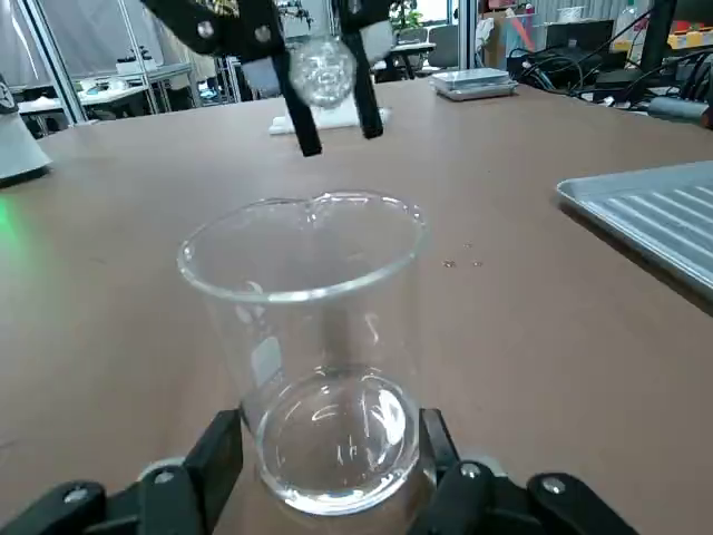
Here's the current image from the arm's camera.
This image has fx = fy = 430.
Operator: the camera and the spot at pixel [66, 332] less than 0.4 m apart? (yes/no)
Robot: yes
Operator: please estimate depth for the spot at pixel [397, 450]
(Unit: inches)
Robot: The camera is 6.8 in from the spot at pixel [397, 450].
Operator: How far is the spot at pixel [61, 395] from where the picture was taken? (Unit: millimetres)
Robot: The camera is 229 mm from the spot at pixel [61, 395].
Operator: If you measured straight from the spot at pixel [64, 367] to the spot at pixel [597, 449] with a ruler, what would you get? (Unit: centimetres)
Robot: I get 27.9 cm.
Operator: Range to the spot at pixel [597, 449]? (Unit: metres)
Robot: Its depth is about 0.168 m.
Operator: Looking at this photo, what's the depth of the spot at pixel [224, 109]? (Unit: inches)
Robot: About 46.7 in.
